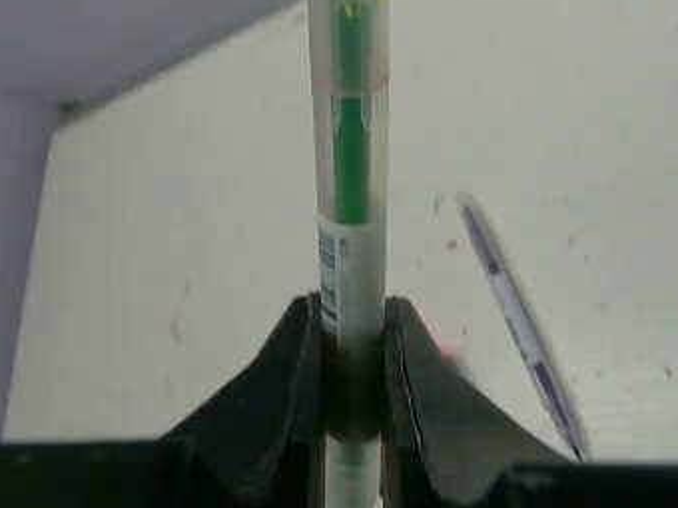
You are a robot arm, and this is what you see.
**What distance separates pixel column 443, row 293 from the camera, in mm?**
416 mm.

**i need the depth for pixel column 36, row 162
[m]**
0.889 m.

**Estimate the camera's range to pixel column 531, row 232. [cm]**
38.1 cm.

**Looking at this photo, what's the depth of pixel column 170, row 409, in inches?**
22.9 in.

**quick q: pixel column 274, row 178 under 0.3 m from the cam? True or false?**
False.

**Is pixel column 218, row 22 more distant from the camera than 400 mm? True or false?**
True.

